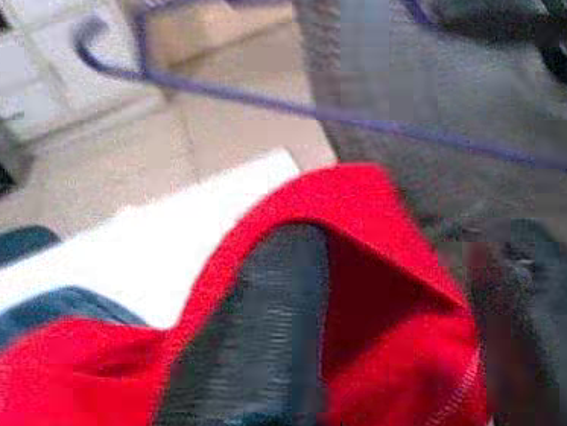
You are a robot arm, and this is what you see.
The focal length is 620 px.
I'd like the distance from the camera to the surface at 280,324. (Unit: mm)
67 millimetres
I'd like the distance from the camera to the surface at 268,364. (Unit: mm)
62 millimetres
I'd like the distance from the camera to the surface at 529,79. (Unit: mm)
530 millimetres
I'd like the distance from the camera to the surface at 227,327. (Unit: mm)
67 millimetres
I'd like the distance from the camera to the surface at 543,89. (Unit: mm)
533 millimetres
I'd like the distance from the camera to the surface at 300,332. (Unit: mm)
67 millimetres
